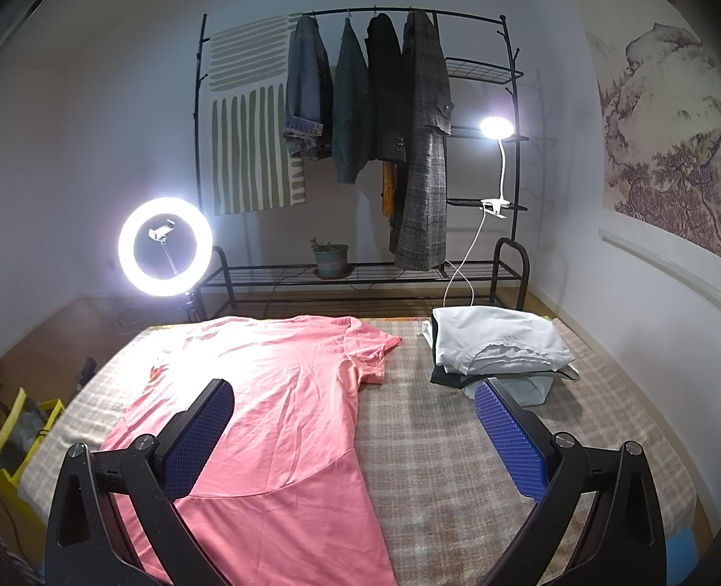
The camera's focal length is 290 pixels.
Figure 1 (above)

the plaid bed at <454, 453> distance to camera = 32 centimetres
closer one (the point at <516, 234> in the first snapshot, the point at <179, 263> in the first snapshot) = the point at <179, 263> in the first snapshot
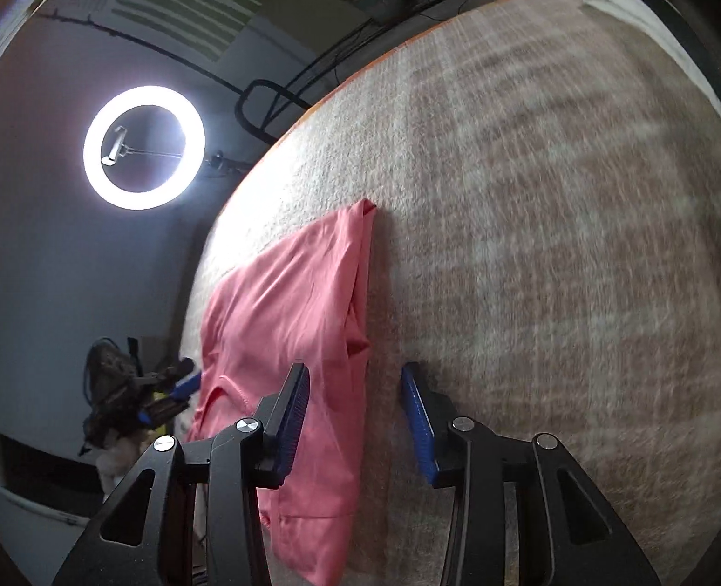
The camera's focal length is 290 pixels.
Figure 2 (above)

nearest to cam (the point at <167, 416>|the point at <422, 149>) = the point at <422, 149>
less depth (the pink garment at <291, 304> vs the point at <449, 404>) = the point at <449, 404>
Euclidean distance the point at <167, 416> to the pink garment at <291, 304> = 28 centimetres
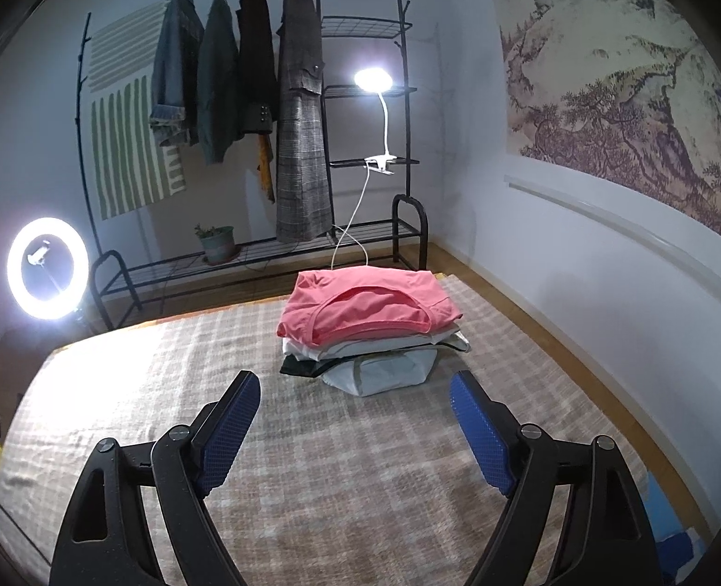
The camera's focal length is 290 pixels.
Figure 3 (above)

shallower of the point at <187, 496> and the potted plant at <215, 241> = the point at <187, 496>
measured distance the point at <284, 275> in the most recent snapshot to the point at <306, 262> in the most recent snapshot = 17 centimetres
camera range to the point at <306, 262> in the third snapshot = 150 centimetres
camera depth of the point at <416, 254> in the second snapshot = 13 centimetres
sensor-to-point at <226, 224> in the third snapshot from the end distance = 153 centimetres
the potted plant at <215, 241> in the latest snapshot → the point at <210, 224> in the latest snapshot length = 46 centimetres
